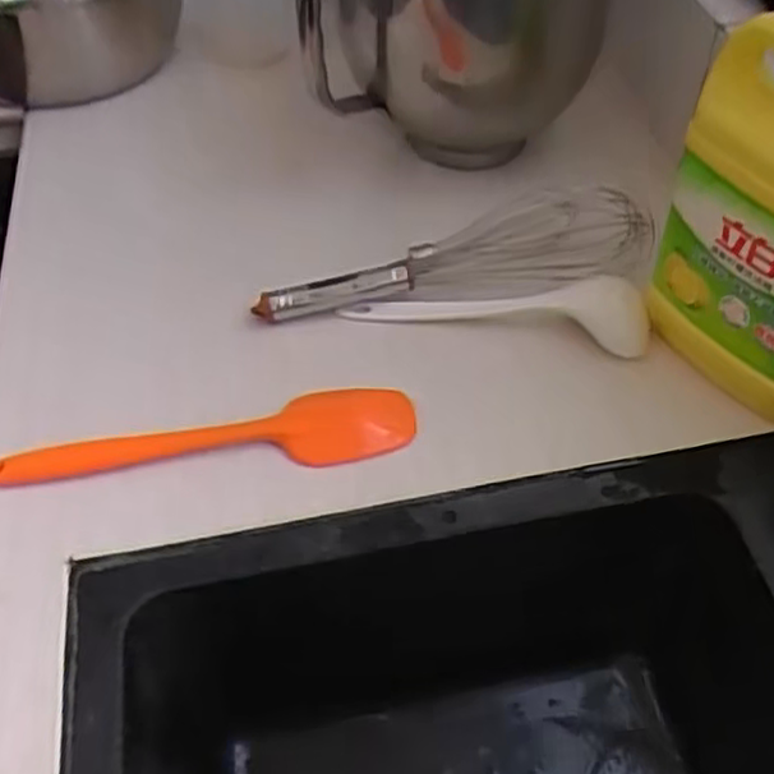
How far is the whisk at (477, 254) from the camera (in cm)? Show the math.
Edge pixels: (255, 301), (653, 220)
Physical size ≈ 30.0 cm
Size in the image = √((653 - 255)² + (301 - 220)²) = 406 px
Focal length ≈ 860 px
Distance = focal length · physical size / size in the image = 860 · 30.0 / 406 = 63.5 cm
